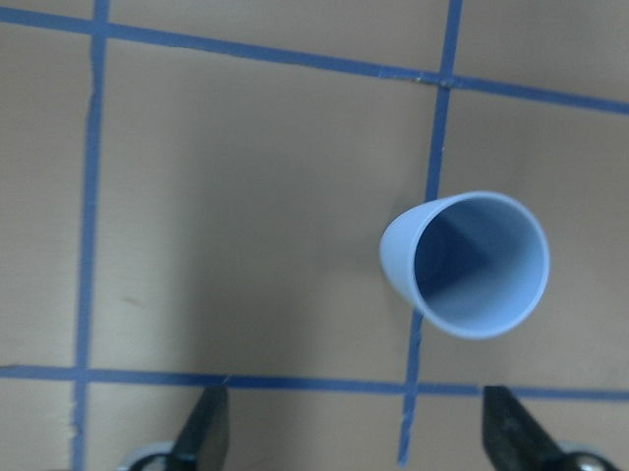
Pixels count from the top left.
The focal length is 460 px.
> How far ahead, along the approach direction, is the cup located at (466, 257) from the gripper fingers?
~17.1 centimetres.
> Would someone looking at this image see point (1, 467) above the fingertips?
No.
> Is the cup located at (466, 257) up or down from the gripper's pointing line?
Up.
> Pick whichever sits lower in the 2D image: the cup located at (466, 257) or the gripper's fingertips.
The gripper's fingertips.
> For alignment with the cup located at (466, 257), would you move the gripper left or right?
Right.
